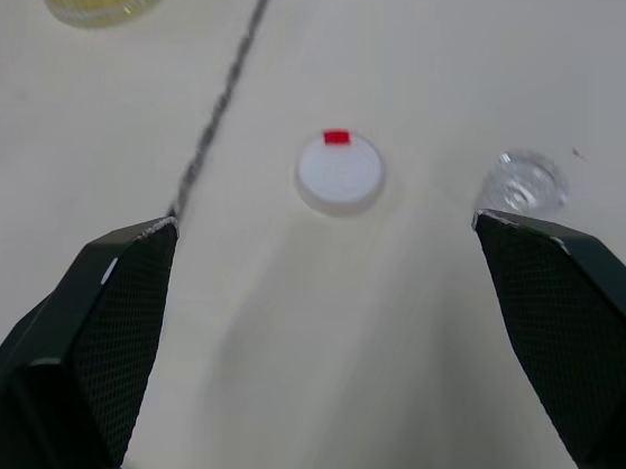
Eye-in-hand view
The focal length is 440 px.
camera to the white cap seen at (341, 166) distance pls
Use a full sentence. Answer: The image puts the white cap seen at (341, 166) at a depth of 201 mm.
What width must the gripper clear to close on the white cap seen at (341, 166)? Use a full sentence. Answer: To fit around the white cap seen at (341, 166), the fingers should spread 40 mm.
